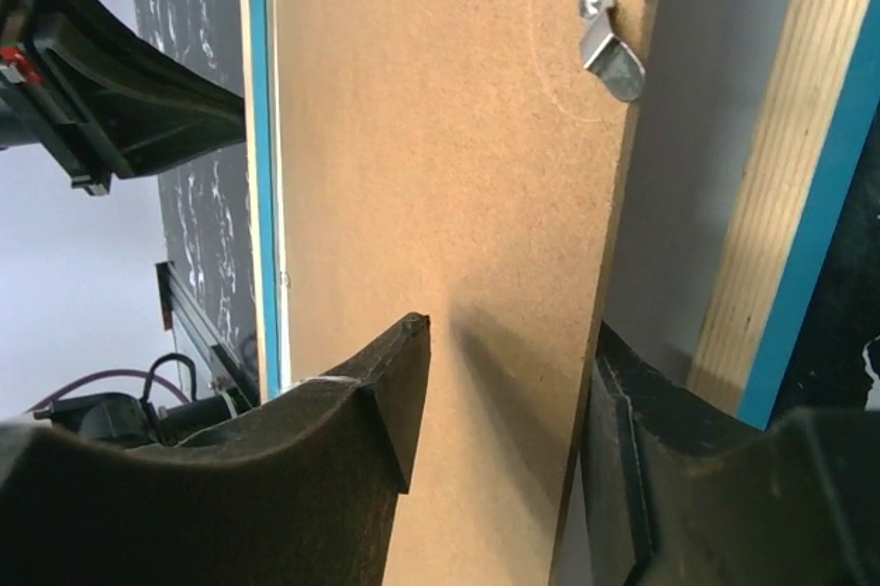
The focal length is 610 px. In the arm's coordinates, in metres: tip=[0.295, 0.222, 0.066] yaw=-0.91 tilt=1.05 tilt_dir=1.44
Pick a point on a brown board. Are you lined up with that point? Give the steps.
Brown board: pixel (455, 148)
Going straight down, the gripper lands at: (496, 326)
Error right in the picture ≈ -0.015 m
Error up in the picture ≈ 0.043 m
Picture right, in the arm's axes = (cos(yaw), sin(yaw)) = (cos(-0.91), sin(-0.91)) = (0.614, -0.790)
Picture up, in the arm's axes = (-sin(yaw), cos(yaw)) = (0.790, 0.614)
Move = error right · picture right + error up · picture up = -0.015 · (0.614, -0.790) + 0.043 · (0.790, 0.614) = (0.025, 0.038) m
Target = tip + move = (0.295, 0.222) + (0.025, 0.038) = (0.320, 0.260) m
Length of the move = √(0.025² + 0.038²) = 0.045 m
Lined up (within 0.02 m)? 0.045 ≥ 0.02, so no
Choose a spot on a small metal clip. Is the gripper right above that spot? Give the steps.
Small metal clip: pixel (608, 57)
Going straight down, the gripper lands at: (496, 326)
Error right in the picture ≈ 0.043 m
Error up in the picture ≈ 0.059 m
Picture right, in the arm's axes = (cos(yaw), sin(yaw)) = (cos(-0.91), sin(-0.91)) = (0.614, -0.790)
Picture up, in the arm's axes = (-sin(yaw), cos(yaw)) = (0.790, 0.614)
Move = error right · picture right + error up · picture up = 0.043 · (0.614, -0.790) + 0.059 · (0.790, 0.614) = (0.073, 0.002) m
Target = tip + move = (0.295, 0.222) + (0.073, 0.002) = (0.368, 0.224) m
Length of the move = √(0.073² + 0.002²) = 0.073 m
Lined up (within 0.02 m)? 0.073 ≥ 0.02, so no
